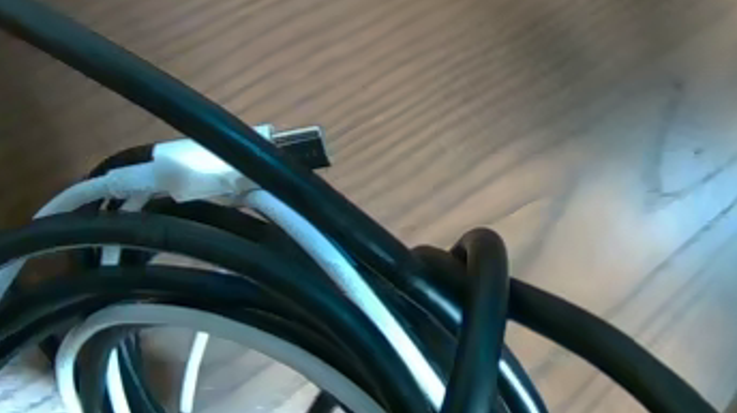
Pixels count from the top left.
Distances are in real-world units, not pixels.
Input: distance from pixel (x=570, y=58) to pixel (x=99, y=405)?
Output: roughly 8 in
Input: distance from pixel (x=450, y=26) to pixel (x=540, y=369)?
Output: roughly 5 in
Input: distance from pixel (x=309, y=99) to pixel (x=615, y=127)?
Output: roughly 6 in
